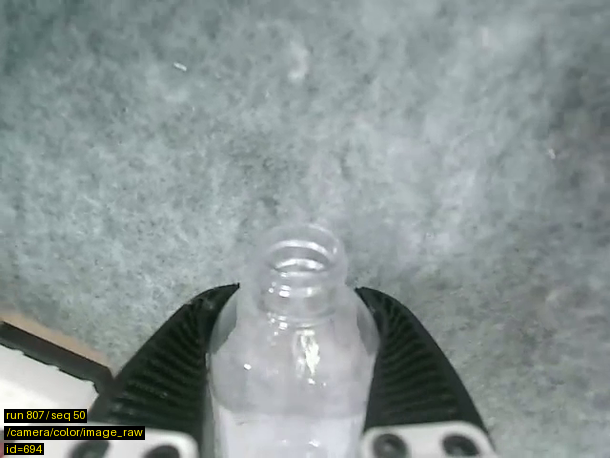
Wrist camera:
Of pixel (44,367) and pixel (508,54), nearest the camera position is pixel (508,54).
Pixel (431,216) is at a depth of 13 cm.
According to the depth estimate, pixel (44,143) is 13 cm from the camera.
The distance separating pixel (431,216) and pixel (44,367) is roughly 17 cm.
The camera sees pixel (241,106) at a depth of 11 cm.
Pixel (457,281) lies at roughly 14 cm from the camera.
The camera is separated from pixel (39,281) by 16 cm.
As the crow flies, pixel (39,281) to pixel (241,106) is 11 cm.
